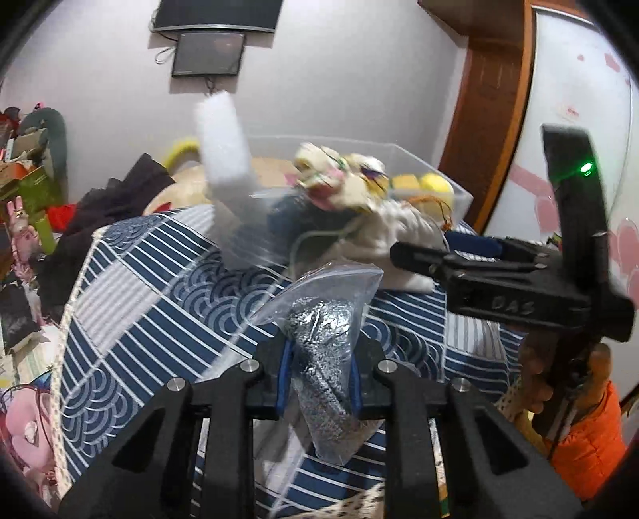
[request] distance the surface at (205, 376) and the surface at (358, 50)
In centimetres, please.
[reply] Looks like 188.2 centimetres.
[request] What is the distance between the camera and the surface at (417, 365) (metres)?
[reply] I'd say 0.156 metres.
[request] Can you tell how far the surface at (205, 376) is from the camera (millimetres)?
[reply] 127 millimetres.
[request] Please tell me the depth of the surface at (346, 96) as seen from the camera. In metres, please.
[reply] I'd say 1.425 metres.
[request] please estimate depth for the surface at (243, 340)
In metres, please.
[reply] About 0.155 metres from the camera.
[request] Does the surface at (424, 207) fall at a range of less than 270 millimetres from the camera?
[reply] Yes.
